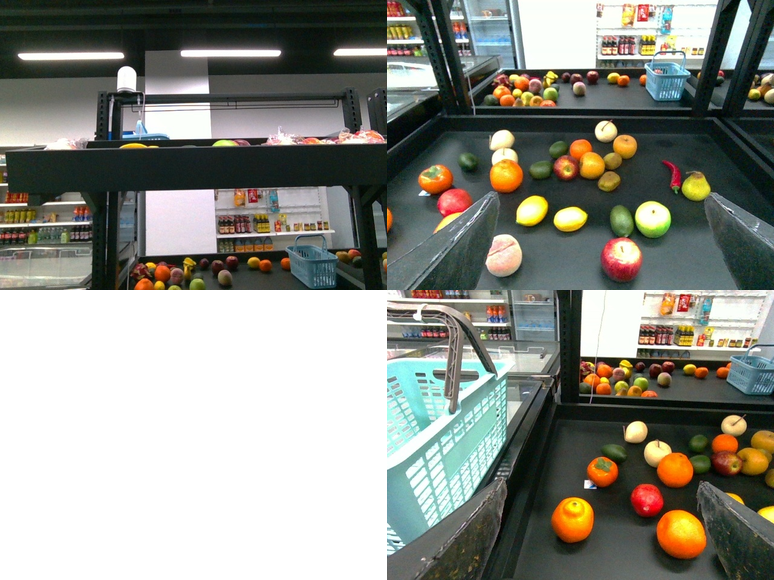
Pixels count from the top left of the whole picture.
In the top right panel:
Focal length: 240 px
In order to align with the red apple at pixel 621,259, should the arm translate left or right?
right
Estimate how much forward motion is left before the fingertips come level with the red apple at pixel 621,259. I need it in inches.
8.7 inches
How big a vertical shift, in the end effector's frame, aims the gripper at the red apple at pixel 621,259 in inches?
13.9 inches down
